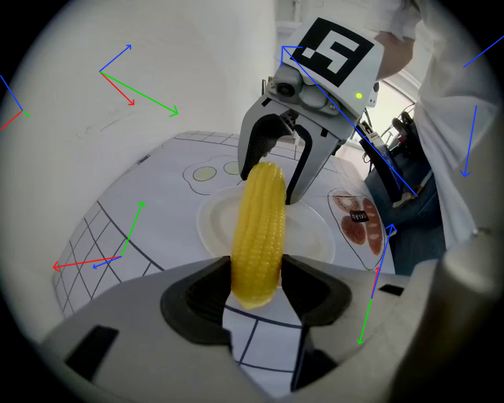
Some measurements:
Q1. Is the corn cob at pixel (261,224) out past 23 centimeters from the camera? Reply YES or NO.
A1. NO

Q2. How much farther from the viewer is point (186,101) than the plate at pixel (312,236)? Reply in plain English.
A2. Point (186,101) is farther by 18.6 centimeters.

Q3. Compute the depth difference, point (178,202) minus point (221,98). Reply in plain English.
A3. Something like -35.4 centimeters.

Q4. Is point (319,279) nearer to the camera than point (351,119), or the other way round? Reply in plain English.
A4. Point (319,279) sits closer.

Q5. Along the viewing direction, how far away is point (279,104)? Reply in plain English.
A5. The depth is 11.0 centimeters.

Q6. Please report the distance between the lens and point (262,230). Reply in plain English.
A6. The depth is 9.8 centimeters.

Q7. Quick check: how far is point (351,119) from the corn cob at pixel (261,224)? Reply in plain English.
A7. ~13.2 centimeters

